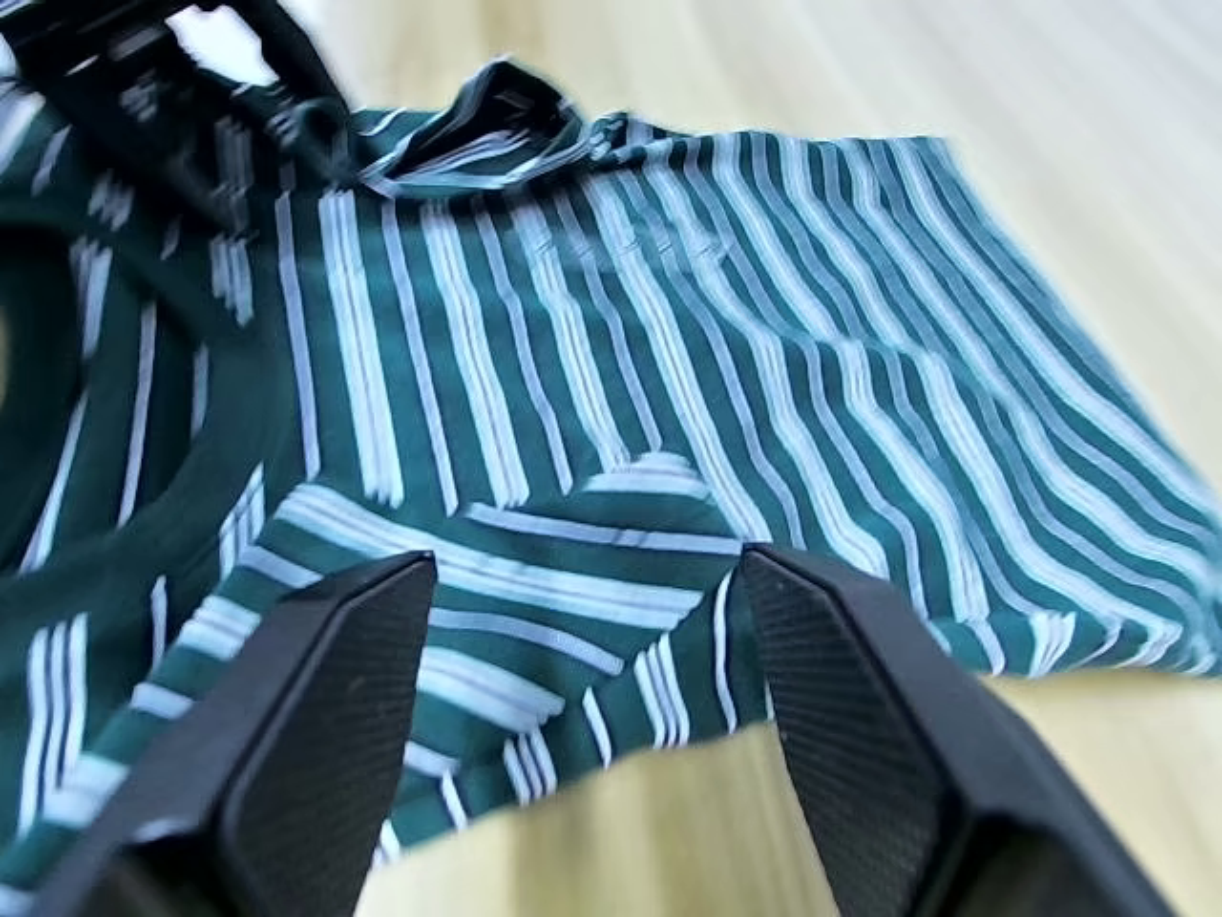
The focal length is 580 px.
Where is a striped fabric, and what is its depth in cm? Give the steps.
Location: (575, 358)
Edge pixels: (42, 498), (1164, 440)
Span in pixels = sqrt((1164 - 42)^2 + (498 - 440)^2) = 1123 px
Actual span ≈ 37.2 cm
Depth = focal length * actual span / span in pixels = 580 * 37.2 / 1123 = 19.2 cm
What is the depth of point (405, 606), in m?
0.089
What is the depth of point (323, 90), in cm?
22.4
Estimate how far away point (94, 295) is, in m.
0.180
